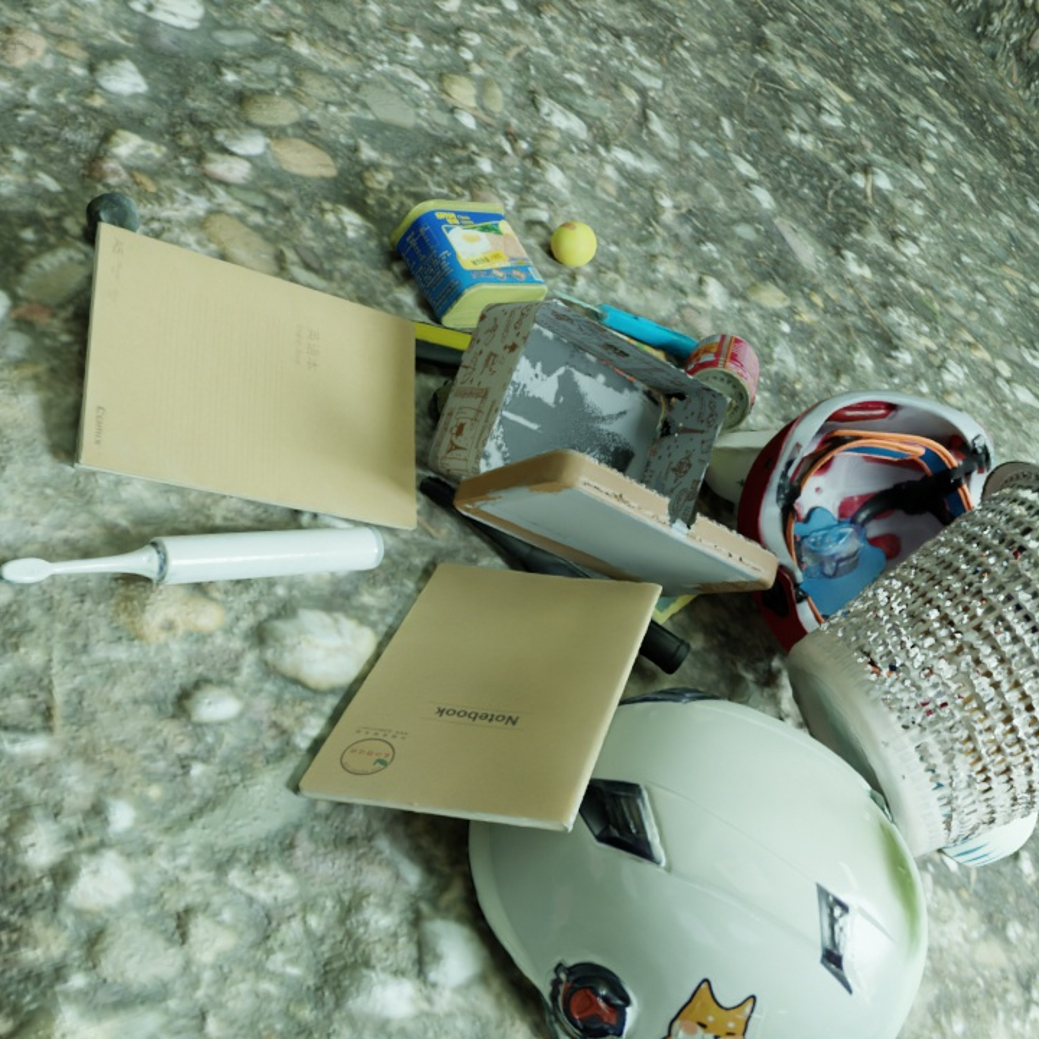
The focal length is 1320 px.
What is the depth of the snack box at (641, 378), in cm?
108.9
